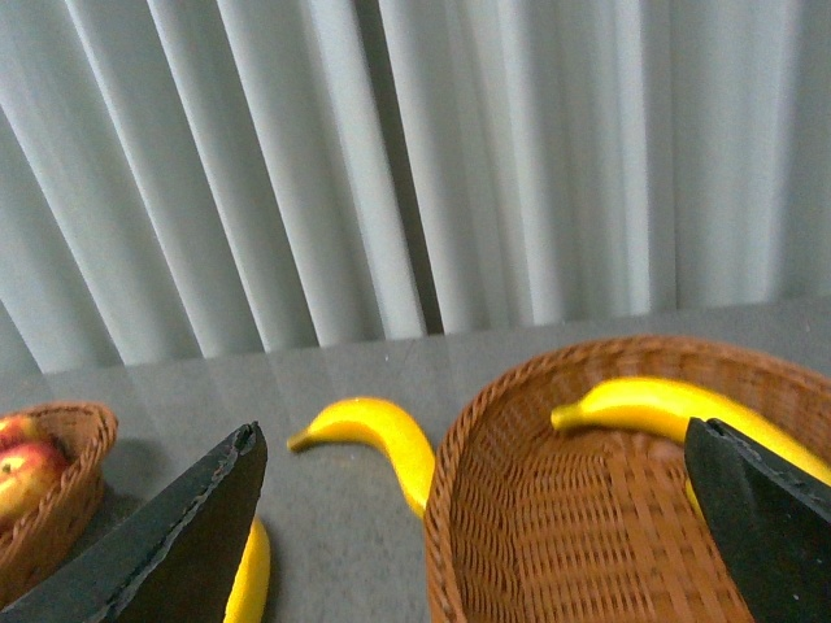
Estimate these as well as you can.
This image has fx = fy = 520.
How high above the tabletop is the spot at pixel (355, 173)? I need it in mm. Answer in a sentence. The spot at pixel (355, 173) is 214 millimeters above the tabletop.
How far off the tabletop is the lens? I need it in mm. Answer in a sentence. The camera is 273 millimeters above the tabletop.
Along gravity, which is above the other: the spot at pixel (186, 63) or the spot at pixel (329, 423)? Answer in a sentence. The one that's higher is the spot at pixel (186, 63).
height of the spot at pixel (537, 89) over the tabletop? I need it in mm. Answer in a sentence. Measured up from the tabletop, the spot at pixel (537, 89) is at 265 millimeters.
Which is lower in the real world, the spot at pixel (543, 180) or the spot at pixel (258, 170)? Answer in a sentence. Of the spot at pixel (543, 180) and the spot at pixel (258, 170), the spot at pixel (543, 180) is lower.
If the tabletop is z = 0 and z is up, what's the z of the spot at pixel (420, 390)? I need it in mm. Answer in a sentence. Relative to the tabletop, the height of the spot at pixel (420, 390) is 0 millimeters.
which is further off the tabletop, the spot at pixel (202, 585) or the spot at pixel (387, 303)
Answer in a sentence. The one that's higher is the spot at pixel (202, 585).
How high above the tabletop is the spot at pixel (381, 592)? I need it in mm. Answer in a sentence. Measured up from the tabletop, the spot at pixel (381, 592) is at 0 millimeters.
